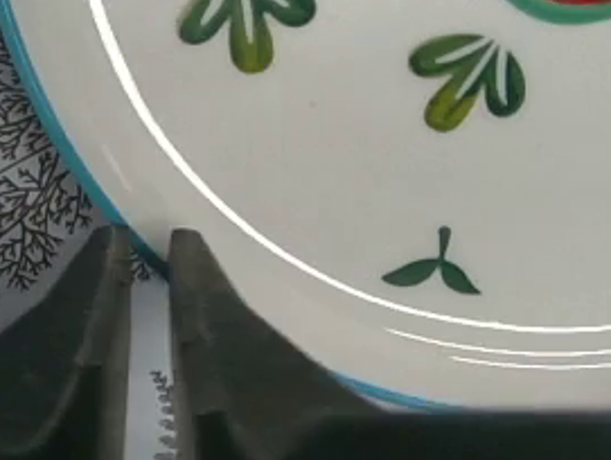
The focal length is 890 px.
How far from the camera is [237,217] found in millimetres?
158

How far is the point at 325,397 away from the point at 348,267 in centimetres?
8.7

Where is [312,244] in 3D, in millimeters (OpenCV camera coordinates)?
(1, 2, 164)

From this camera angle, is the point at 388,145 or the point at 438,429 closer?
the point at 438,429

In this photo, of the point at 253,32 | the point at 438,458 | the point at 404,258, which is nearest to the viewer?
the point at 438,458

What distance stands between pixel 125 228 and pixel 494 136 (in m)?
0.068

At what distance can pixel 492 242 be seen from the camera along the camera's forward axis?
0.173 m

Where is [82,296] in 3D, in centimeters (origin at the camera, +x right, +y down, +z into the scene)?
(-2.7, 0.8, 10.6)

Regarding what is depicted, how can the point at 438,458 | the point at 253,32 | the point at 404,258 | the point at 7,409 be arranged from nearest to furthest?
the point at 438,458, the point at 7,409, the point at 253,32, the point at 404,258

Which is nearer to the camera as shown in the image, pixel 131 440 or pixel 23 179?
pixel 23 179

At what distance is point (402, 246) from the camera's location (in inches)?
6.66

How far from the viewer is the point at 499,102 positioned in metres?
0.160

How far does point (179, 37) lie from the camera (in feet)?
0.462

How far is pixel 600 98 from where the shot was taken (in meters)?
0.164

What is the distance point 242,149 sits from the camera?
152 millimetres

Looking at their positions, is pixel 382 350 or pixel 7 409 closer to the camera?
pixel 7 409

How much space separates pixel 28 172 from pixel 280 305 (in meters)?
0.052

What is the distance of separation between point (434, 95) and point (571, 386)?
0.228ft

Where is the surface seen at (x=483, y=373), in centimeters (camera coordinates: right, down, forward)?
(3.4, 2.7, 18.2)

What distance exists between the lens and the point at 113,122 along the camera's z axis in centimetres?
14.5

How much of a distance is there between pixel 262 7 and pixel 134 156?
33mm

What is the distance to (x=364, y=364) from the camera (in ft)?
0.573

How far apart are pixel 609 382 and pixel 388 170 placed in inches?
2.68
